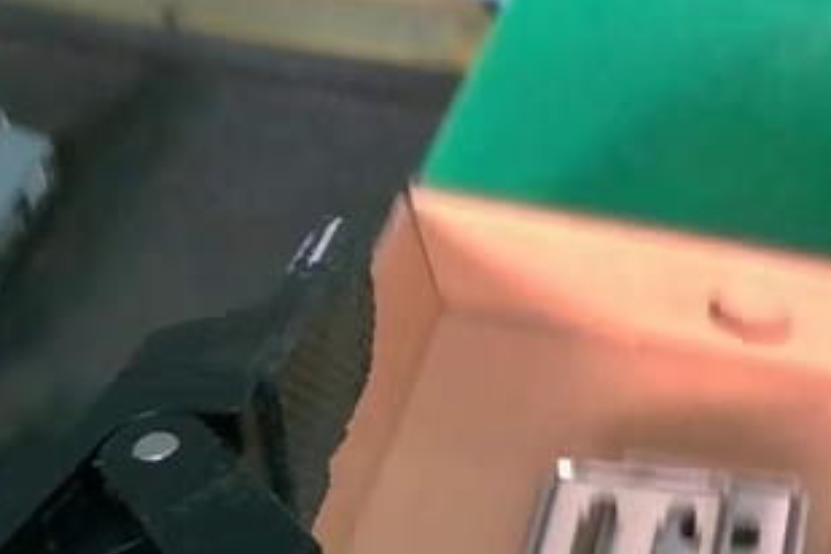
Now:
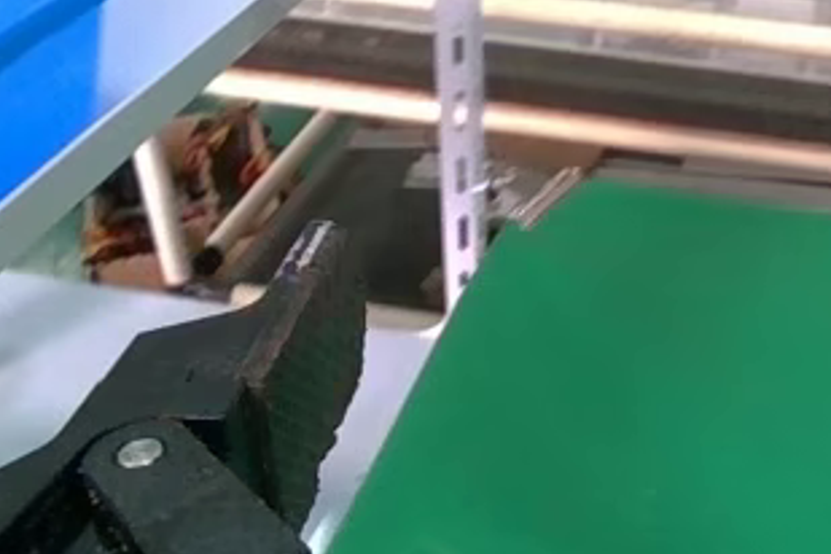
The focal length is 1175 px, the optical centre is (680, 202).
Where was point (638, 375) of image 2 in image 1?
out of view
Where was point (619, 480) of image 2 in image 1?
out of view
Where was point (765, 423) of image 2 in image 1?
out of view
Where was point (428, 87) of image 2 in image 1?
out of view
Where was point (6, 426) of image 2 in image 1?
out of view
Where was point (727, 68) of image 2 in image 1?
out of view
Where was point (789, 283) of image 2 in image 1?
out of view
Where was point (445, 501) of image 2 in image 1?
out of view
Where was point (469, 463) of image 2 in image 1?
out of view
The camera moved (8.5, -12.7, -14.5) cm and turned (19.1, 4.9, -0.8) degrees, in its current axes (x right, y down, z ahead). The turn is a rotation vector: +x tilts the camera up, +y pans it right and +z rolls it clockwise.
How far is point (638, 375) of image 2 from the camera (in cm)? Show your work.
Same point in image 1: out of view, so can't triangulate
Depth ≈ 69.1 cm
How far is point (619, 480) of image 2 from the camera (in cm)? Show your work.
Same point in image 1: out of view, so can't triangulate
Depth ≈ 62.1 cm
